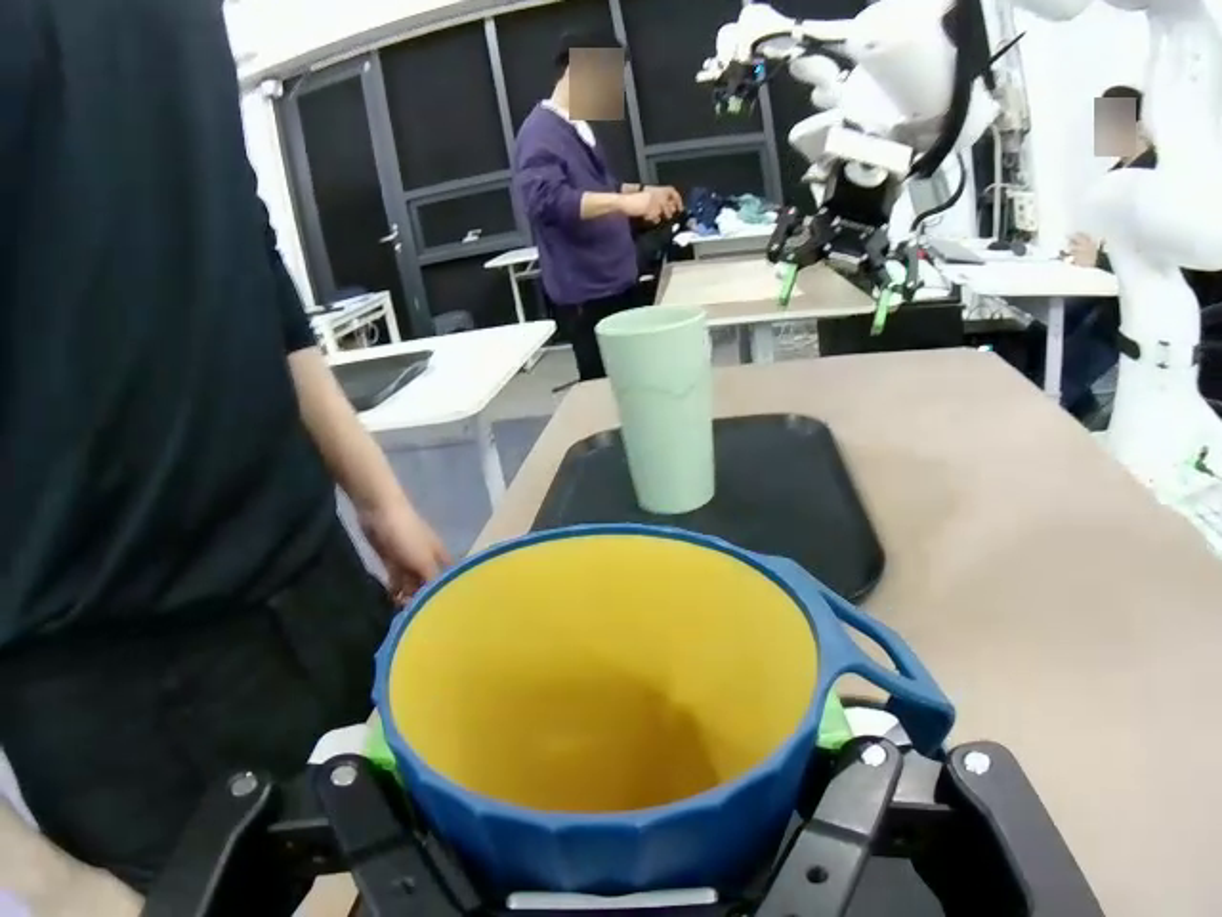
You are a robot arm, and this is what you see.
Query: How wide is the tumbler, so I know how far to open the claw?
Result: roughly 0.076m
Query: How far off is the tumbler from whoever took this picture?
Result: Approximately 0.525m.
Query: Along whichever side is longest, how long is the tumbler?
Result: About 0.175m.
